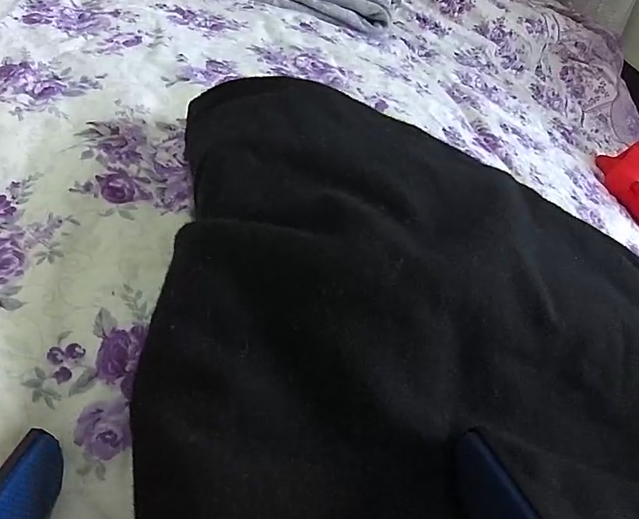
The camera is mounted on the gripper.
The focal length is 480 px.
(1) Estimate the distance that separates pixel <86, 314> and pixel <489, 39>. I need it in cm. No need to be exact.
Solution: 74 cm
(2) Depth to pixel <145, 148>, please. I need it in cm. No need to be exact.
Solution: 18 cm
(3) depth from camera for pixel <489, 39>
I need it in cm. No need to be exact.
Solution: 67 cm
